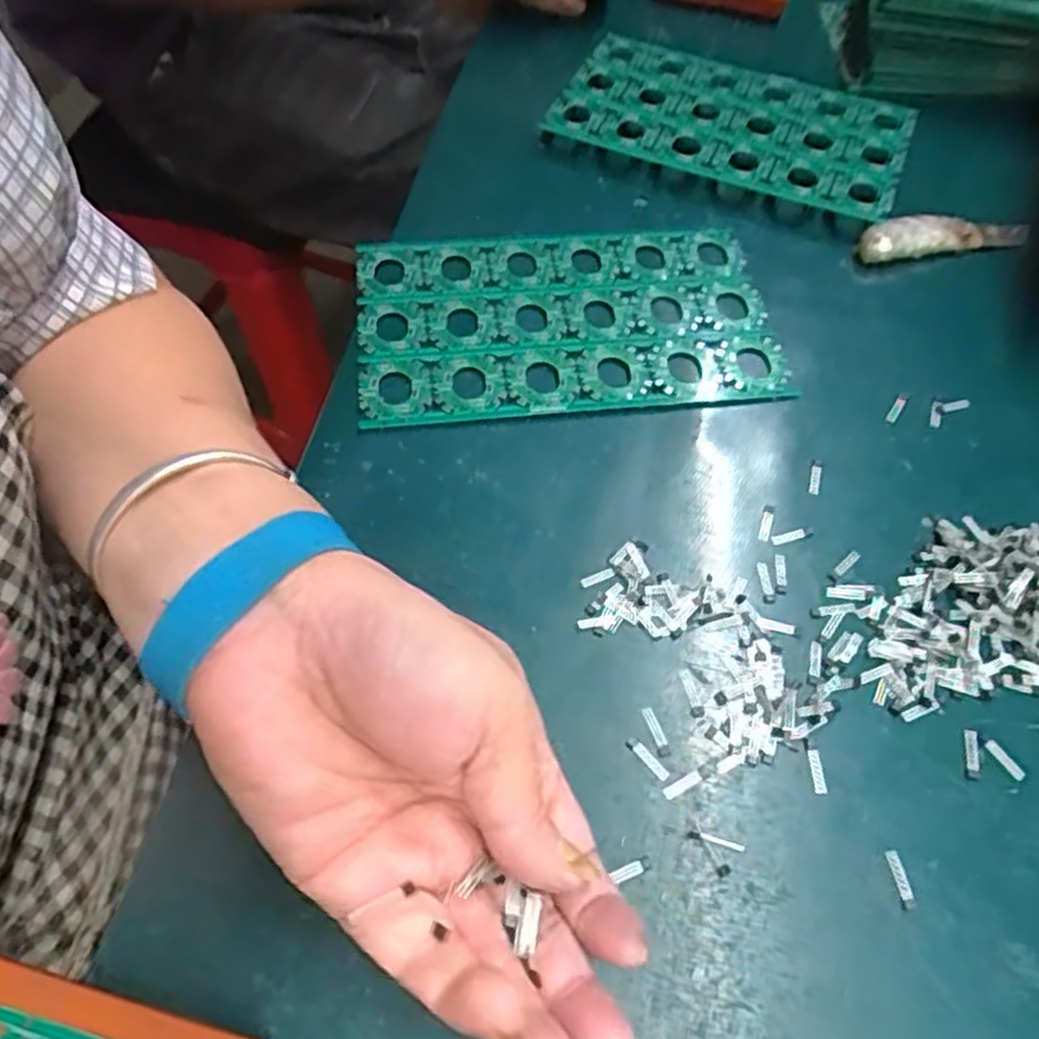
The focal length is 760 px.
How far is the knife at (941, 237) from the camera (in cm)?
42.7
